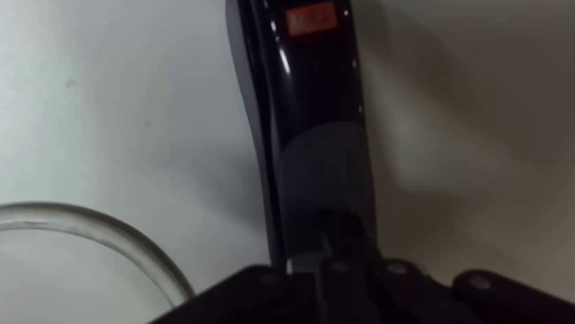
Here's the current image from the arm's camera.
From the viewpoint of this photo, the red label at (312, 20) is 16 cm away.
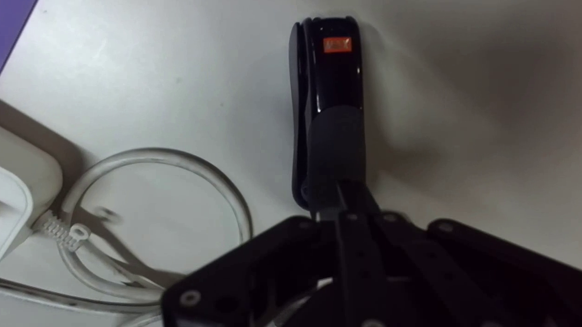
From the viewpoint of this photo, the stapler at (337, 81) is 18 cm away.
